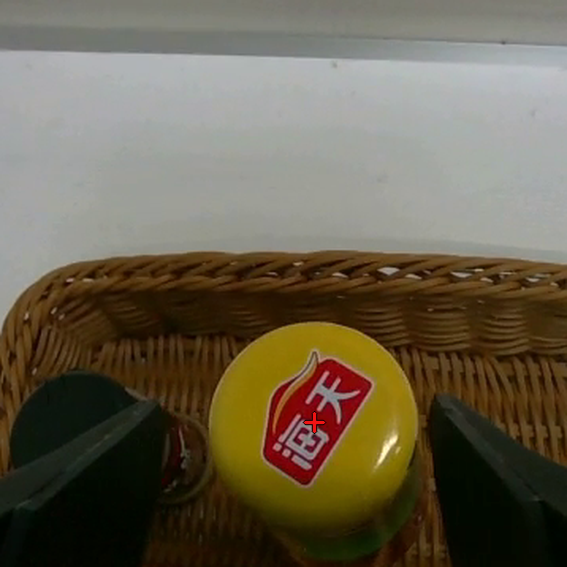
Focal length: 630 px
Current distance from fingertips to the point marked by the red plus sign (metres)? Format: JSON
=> {"value_m": 0.056}
